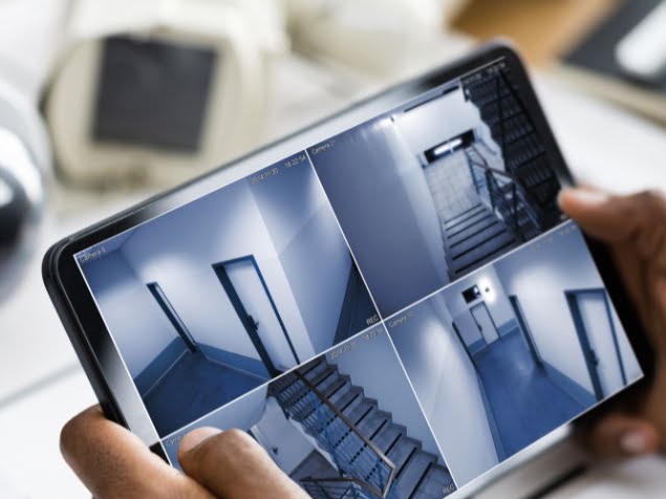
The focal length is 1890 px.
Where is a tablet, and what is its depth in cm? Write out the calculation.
Pixel: (361, 300)
Edges: (73, 340), (613, 269)
Span in the image = √((613 − 73)² + (340 − 269)²) = 545 px
True span ≈ 19.6 cm
Depth = focal length × true span / span in the image = 1890 × 19.6 / 545 = 68.0 cm
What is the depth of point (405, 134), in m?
0.699
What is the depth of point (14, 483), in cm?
74.4
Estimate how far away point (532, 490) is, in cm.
74.7
